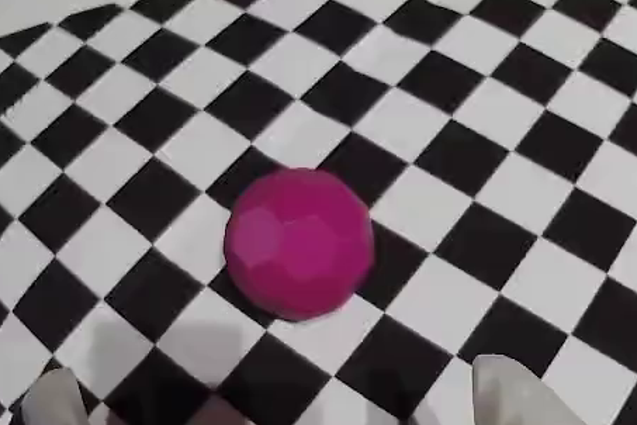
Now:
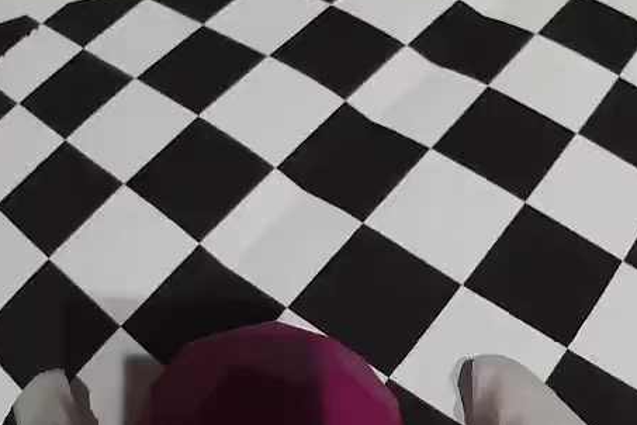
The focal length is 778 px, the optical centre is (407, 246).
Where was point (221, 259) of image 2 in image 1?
[266, 153]
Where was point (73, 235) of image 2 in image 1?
[169, 141]
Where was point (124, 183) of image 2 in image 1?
[202, 109]
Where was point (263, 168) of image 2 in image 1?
[290, 99]
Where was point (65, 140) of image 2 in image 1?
[157, 84]
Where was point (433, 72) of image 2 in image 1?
[396, 40]
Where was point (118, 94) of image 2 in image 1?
[192, 56]
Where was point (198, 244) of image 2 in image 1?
[251, 143]
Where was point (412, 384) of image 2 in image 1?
[380, 217]
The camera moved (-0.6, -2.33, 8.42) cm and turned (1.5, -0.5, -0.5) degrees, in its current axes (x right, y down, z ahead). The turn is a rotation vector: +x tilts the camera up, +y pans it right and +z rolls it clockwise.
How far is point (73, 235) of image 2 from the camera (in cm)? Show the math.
In image 1: (169, 141)
Lens distortion: too large to triangulate
Depth ≈ 12.8 cm
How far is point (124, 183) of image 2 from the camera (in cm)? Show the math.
In image 1: (202, 109)
Lens distortion: too large to triangulate
Depth ≈ 13.5 cm
